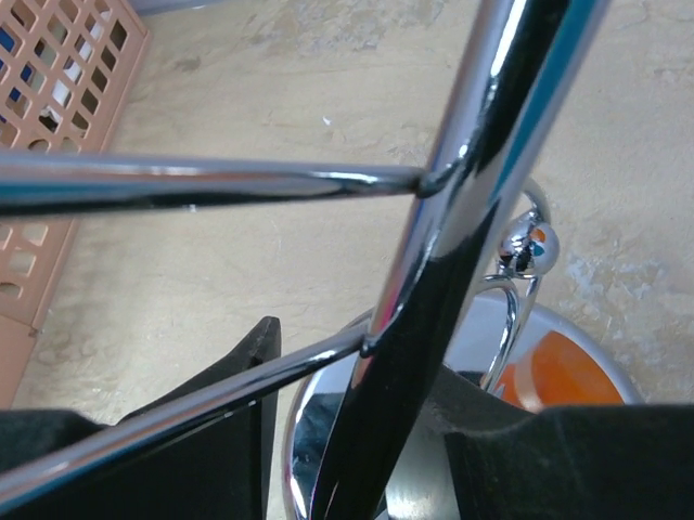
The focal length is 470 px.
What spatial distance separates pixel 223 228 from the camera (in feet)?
0.914

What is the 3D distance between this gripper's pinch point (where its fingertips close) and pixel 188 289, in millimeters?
142

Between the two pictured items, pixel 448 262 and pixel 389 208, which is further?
pixel 389 208

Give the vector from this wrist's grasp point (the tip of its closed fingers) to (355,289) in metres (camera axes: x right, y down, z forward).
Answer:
(0.011, -0.002, 0.095)

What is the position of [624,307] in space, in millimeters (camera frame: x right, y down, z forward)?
(124, 21, 213)

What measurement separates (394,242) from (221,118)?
157 mm

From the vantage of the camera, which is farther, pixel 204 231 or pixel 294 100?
pixel 294 100

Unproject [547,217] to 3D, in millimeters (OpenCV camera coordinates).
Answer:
(98, -21, 235)

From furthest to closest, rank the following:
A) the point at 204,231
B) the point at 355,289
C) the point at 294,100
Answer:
the point at 294,100, the point at 204,231, the point at 355,289

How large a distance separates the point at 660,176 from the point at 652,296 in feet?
0.215

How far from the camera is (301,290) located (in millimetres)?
250

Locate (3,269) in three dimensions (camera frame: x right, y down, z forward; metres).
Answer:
(-0.191, 0.005, 0.252)

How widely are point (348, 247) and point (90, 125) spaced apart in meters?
0.207

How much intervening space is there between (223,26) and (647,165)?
0.309 meters

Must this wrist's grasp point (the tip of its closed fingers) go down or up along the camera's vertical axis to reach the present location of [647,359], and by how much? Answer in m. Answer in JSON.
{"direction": "down", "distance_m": 0.024}

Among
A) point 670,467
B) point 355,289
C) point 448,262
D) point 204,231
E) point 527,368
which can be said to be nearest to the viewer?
point 670,467

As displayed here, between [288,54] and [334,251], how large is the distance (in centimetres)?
16.6

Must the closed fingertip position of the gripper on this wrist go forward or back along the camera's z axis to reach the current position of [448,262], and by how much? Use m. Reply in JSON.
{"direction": "back", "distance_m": 0.088}

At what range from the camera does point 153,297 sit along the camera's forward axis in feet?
0.877

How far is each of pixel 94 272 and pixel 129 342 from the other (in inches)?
2.31

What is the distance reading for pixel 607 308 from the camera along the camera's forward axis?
214 mm

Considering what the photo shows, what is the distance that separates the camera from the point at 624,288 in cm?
21.7

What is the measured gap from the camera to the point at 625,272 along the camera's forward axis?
22.0 centimetres

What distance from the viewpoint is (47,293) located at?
0.279 meters

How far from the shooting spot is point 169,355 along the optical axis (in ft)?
0.814

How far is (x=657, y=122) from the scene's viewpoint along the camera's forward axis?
9.87 inches

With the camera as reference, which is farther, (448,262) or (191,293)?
(191,293)
